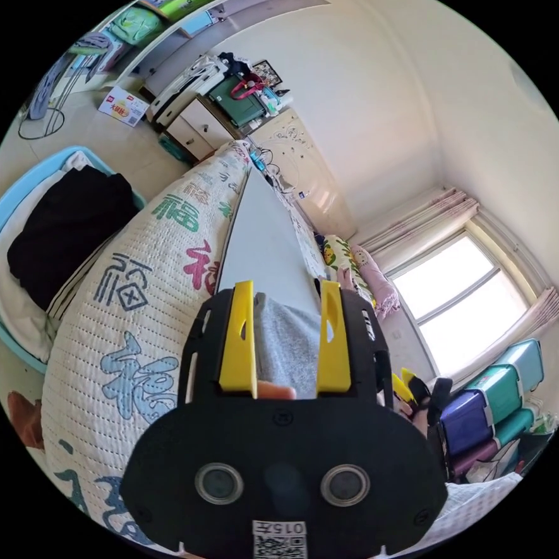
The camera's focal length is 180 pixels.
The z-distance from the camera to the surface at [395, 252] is 195 cm.
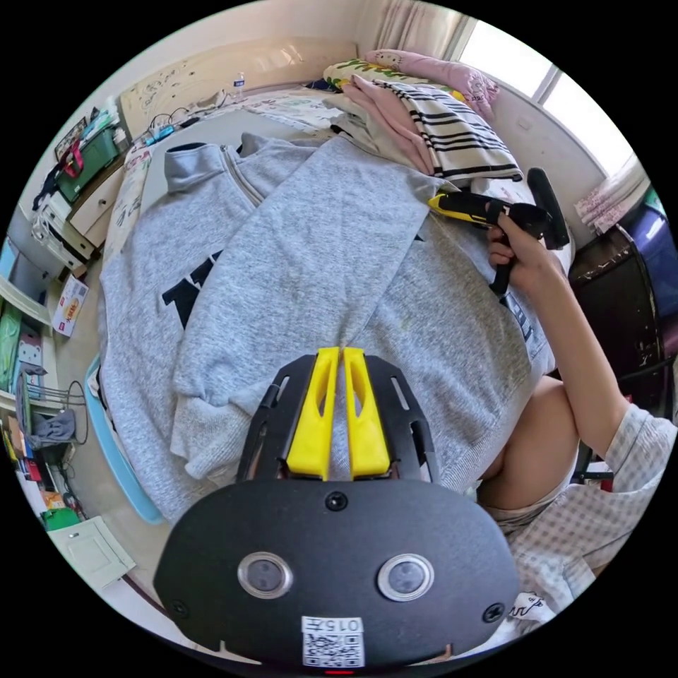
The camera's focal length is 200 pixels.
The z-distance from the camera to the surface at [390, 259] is 22 cm.
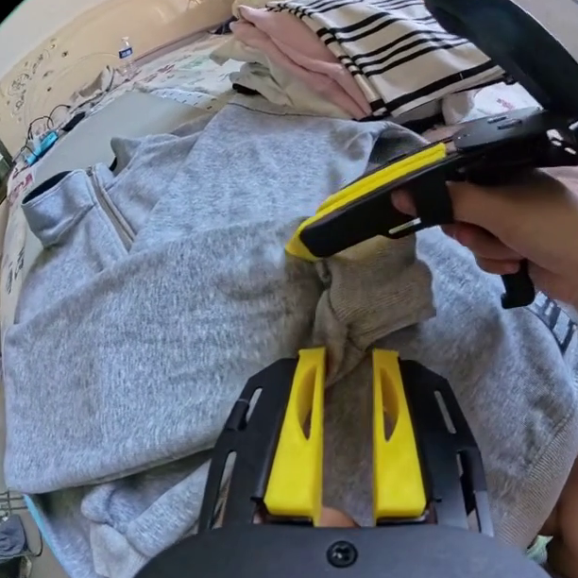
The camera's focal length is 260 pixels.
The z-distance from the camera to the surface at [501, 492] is 10 cm.
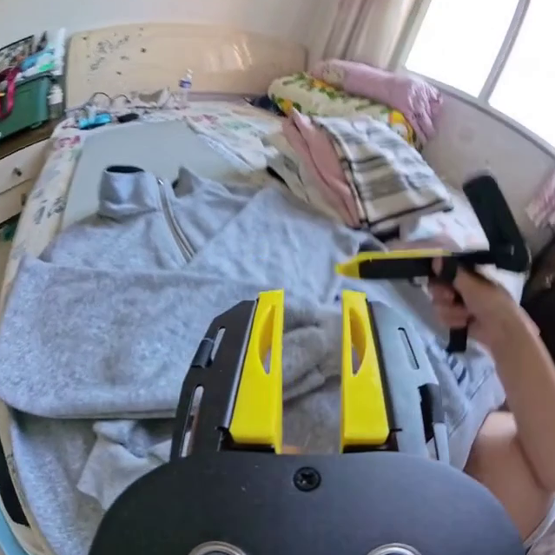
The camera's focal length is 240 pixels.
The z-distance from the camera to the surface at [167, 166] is 63 cm.
